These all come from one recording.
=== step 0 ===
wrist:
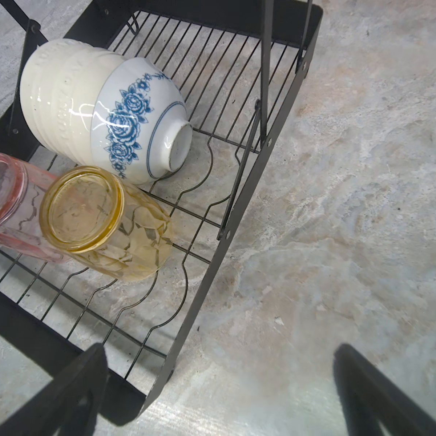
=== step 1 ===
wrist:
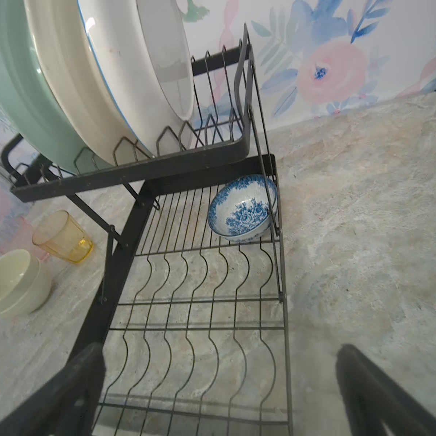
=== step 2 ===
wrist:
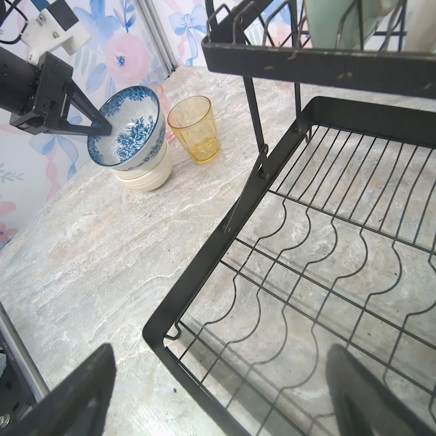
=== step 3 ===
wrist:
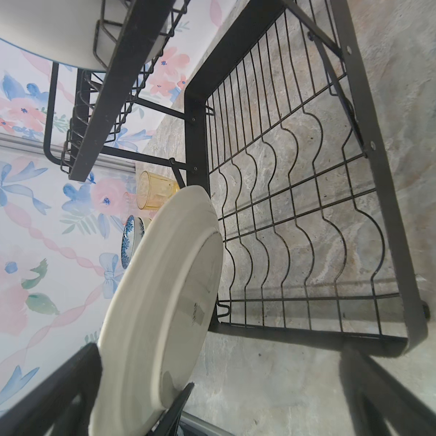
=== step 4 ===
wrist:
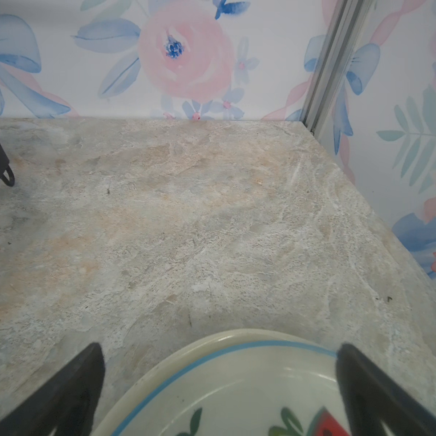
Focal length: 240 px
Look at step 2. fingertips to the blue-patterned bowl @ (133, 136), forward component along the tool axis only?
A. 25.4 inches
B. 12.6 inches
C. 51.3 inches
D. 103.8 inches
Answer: B. 12.6 inches
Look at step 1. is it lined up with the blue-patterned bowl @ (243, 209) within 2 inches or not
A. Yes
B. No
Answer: B. No
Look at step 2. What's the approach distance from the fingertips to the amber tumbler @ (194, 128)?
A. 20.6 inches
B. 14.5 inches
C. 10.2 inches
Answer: B. 14.5 inches
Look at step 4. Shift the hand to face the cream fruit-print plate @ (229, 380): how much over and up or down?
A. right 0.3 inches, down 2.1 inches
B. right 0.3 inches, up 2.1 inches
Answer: A. right 0.3 inches, down 2.1 inches
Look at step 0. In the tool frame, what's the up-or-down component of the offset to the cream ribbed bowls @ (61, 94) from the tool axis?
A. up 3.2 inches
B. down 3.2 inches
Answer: A. up 3.2 inches
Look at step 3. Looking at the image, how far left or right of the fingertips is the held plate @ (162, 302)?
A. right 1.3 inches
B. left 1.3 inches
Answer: B. left 1.3 inches
